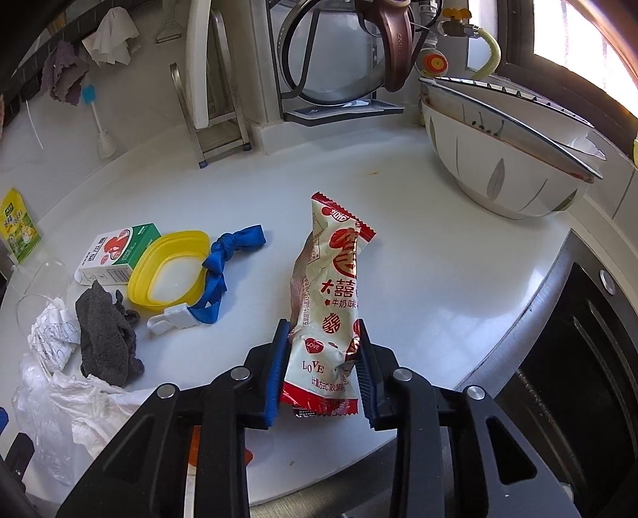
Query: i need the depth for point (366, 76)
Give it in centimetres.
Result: Approximately 25.8 cm.
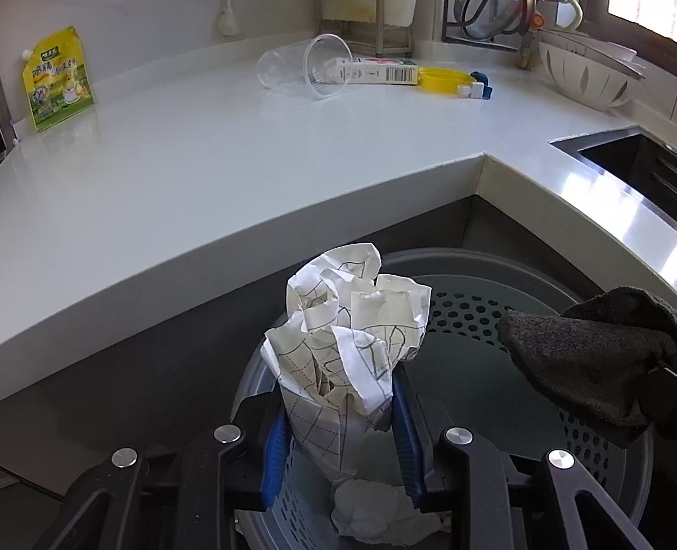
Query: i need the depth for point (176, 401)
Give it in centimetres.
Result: Approximately 21.0 cm.
